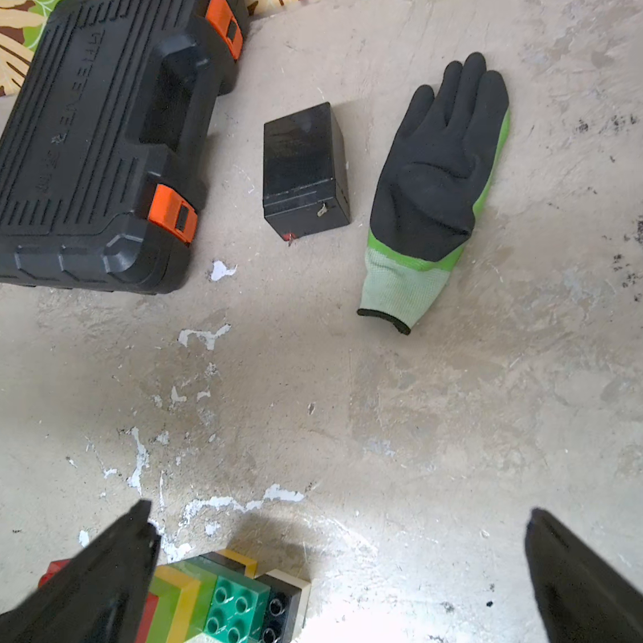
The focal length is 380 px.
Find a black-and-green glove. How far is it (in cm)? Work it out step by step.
Pixel: (438, 168)
Edge pixels: (384, 319), (482, 56)
Span in pixels = sqrt((482 - 384)^2 + (319 - 56)^2) = 281 px
Actual span: about 24.2 cm
Depth = focal length * actual span / span in pixels = 380 * 24.2 / 281 = 32.7 cm
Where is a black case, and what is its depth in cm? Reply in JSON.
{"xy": [107, 140], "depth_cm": 39.5}
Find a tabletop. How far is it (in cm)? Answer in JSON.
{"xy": [617, 387], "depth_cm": 26.7}
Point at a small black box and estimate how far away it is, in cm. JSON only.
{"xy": [305, 173], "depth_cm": 34.0}
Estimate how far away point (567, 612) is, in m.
0.08
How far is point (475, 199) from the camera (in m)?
0.31
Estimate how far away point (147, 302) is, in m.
0.42
